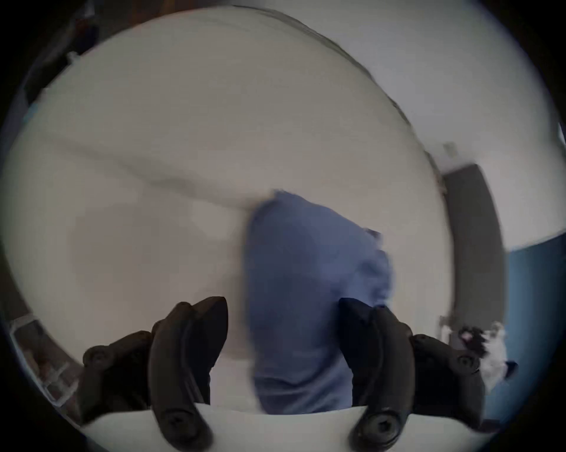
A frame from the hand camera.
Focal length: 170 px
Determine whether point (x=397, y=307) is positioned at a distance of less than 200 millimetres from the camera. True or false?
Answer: False.
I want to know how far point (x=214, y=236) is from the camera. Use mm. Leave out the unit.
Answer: 143
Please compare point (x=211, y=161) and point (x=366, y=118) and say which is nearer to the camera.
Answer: point (x=211, y=161)
